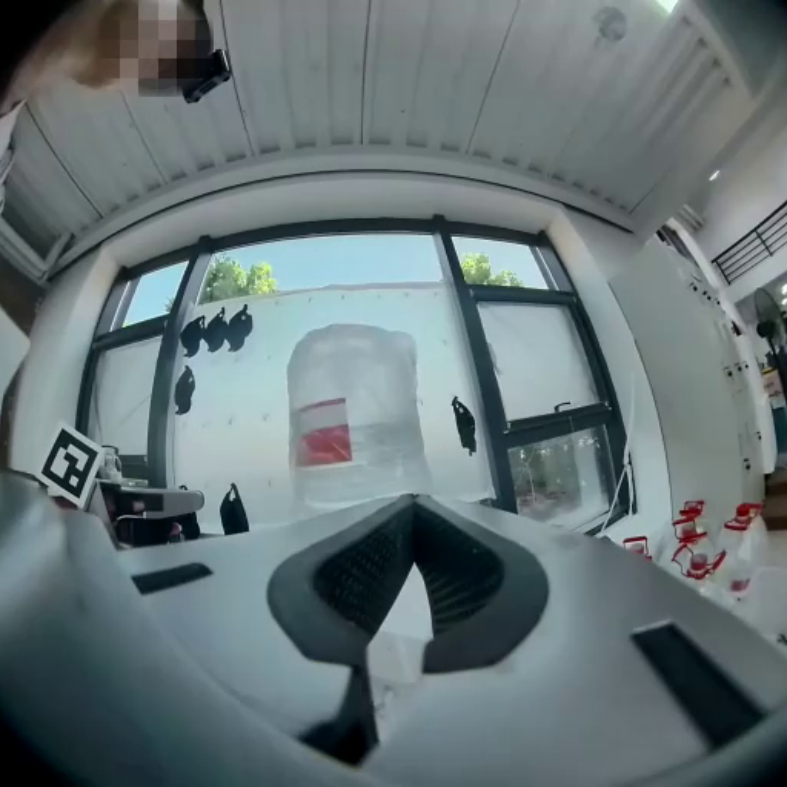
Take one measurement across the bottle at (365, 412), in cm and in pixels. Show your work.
Real size ≈ 23.5 cm
Opposite edges: (289, 421), (417, 407)
Size in the image = sqrt((417 - 289)^2 + (421 - 407)^2) = 129 px
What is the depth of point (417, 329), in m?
1.275
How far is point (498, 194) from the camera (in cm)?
131.3
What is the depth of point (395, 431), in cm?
36.8
